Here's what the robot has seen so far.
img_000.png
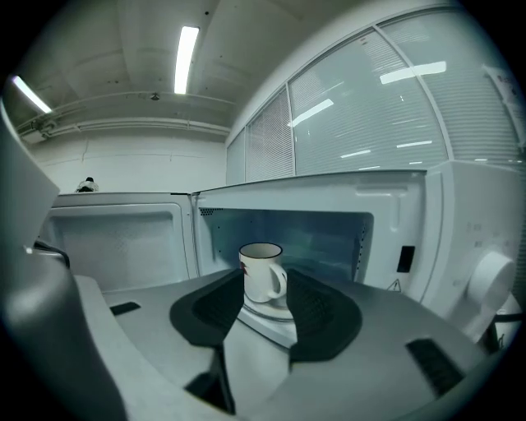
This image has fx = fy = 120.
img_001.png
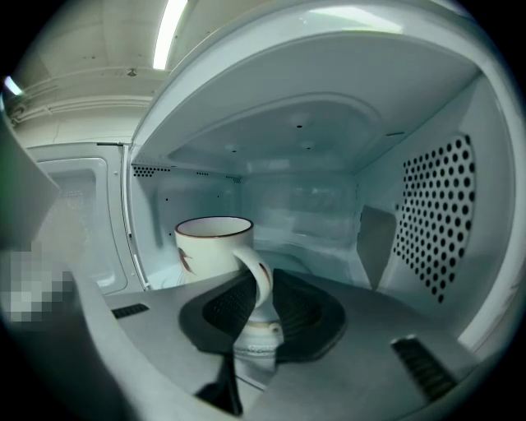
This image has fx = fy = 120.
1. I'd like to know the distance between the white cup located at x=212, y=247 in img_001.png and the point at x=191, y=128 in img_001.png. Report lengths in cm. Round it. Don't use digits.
nine centimetres
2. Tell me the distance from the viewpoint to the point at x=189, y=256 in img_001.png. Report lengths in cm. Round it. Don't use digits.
nine centimetres
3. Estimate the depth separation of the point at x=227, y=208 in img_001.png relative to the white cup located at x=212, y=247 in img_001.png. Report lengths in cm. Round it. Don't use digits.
twenty-four centimetres
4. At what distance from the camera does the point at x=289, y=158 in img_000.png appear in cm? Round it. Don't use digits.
one hundred thirteen centimetres
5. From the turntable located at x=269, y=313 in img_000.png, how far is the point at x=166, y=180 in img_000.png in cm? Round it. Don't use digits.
three hundred fifteen centimetres
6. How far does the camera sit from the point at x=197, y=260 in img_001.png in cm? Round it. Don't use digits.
nine centimetres
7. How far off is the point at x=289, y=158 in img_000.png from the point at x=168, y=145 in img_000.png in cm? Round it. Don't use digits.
two hundred eighty-nine centimetres
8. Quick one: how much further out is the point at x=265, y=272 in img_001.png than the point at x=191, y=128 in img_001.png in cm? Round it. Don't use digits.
three centimetres
